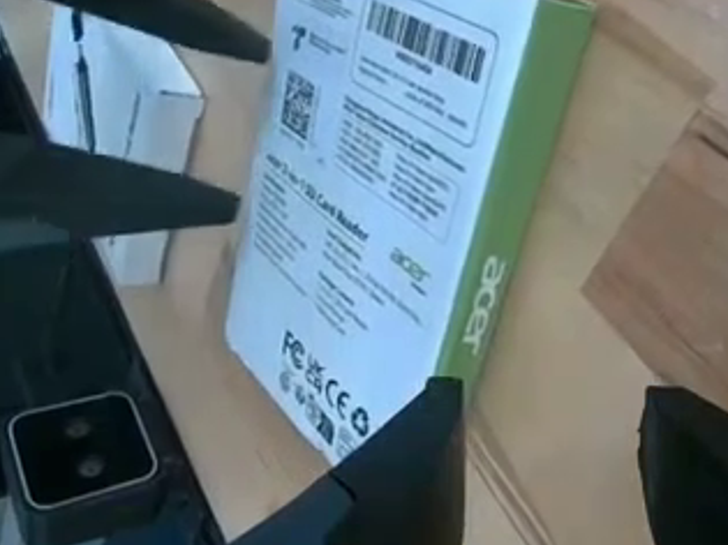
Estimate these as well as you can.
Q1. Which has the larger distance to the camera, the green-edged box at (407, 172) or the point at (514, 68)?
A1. green-edged box at (407, 172)

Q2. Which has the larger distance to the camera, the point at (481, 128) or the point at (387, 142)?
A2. point at (387, 142)

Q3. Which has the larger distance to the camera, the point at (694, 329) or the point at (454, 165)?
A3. point at (454, 165)

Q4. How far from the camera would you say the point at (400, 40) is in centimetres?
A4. 14.8

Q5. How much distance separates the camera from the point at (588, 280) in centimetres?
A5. 13.1

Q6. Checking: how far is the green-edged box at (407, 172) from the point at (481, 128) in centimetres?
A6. 2.2

